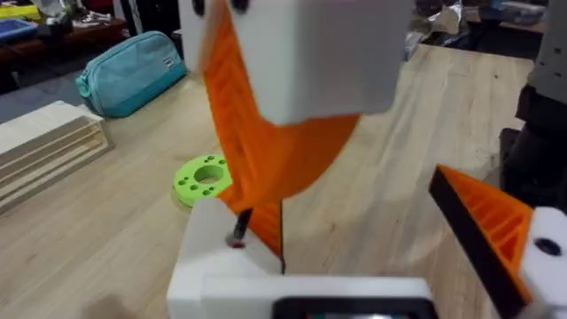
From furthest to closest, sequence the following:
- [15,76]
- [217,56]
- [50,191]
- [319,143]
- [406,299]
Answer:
[15,76] > [50,191] > [217,56] > [319,143] > [406,299]

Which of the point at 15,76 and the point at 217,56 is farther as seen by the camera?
the point at 15,76

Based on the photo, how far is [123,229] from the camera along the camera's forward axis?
0.370m

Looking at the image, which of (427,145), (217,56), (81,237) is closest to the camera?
(217,56)

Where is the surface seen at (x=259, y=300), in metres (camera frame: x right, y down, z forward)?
(-0.006, 0.039, 0.092)

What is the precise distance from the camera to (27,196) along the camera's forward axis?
0.409m

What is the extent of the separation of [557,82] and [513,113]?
0.296 meters

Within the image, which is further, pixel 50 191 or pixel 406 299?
pixel 50 191

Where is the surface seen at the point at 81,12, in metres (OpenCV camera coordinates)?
(-0.906, -0.682, 1.466)

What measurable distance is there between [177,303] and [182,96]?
58.0 cm

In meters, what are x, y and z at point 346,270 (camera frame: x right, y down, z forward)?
(0.067, 0.110, 0.329)

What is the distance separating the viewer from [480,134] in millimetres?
526

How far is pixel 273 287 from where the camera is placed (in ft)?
0.302

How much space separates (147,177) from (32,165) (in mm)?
149

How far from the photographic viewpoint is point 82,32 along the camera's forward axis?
4.295 feet

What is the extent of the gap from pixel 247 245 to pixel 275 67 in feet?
0.328

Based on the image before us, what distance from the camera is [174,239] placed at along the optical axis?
14.11 inches

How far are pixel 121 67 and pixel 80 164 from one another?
0.199m

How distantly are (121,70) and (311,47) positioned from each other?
584 mm

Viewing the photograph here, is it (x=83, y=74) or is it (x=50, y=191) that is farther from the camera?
(x=83, y=74)

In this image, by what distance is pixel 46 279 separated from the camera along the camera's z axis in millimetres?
321

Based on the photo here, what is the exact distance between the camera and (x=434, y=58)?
2.575 ft

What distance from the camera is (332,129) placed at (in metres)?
0.099
